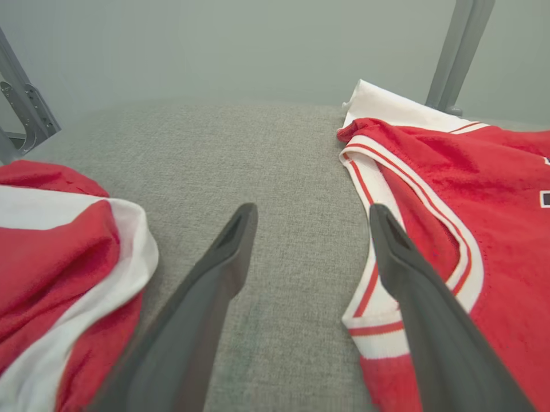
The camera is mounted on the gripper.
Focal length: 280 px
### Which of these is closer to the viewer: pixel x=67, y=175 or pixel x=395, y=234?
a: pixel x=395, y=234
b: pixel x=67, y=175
a

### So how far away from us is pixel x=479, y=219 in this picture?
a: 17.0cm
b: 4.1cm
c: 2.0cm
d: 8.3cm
a

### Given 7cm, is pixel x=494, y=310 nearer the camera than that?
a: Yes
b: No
b

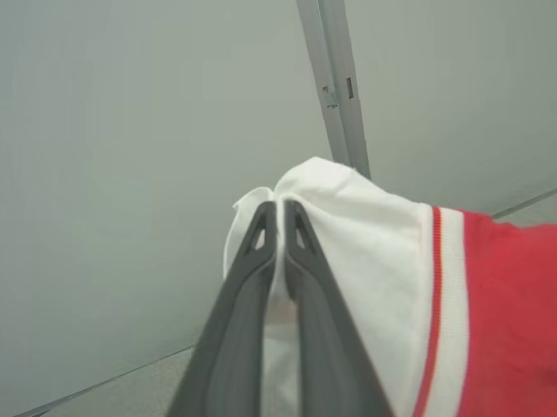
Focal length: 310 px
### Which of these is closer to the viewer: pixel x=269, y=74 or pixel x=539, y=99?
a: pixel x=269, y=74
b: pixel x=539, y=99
a

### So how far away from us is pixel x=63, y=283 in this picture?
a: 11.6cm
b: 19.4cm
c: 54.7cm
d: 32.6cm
c

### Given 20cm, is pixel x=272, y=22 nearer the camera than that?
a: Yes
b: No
b

